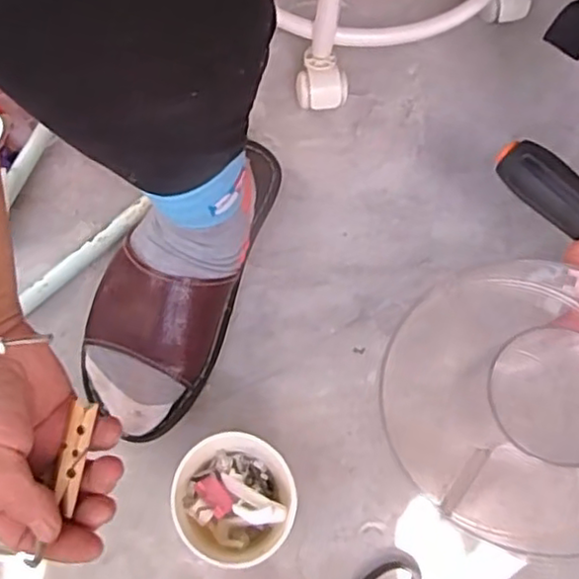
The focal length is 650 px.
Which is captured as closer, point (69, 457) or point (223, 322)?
point (69, 457)

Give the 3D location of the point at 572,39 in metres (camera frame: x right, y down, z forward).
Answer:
(0.185, -0.170, 0.454)

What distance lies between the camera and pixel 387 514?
0.480 meters

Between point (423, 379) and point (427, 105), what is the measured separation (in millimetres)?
250

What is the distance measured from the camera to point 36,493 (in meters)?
0.315

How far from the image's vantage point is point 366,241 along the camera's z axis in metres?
0.553

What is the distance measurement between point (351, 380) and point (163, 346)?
5.72 inches

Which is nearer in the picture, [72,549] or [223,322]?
[72,549]

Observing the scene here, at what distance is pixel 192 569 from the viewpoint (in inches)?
17.89

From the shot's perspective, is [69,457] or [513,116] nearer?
[69,457]

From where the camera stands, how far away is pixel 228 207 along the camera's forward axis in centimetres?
43.1

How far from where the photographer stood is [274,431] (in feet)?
1.614

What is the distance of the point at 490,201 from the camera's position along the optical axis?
0.571 metres

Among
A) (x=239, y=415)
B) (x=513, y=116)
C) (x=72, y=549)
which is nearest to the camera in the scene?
(x=72, y=549)

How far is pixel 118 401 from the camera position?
45.9 cm

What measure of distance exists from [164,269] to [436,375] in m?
0.223

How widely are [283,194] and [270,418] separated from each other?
0.610ft

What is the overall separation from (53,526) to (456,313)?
0.337 metres

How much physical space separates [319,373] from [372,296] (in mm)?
76

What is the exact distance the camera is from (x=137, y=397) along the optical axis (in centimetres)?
46.1

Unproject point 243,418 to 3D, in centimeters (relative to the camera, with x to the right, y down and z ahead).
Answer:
(-3.7, 9.3, 49.1)

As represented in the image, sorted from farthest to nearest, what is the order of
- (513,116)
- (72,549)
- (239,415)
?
(513,116) → (239,415) → (72,549)

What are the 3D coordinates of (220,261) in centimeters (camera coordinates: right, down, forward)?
(-5.3, -2.2, 47.2)
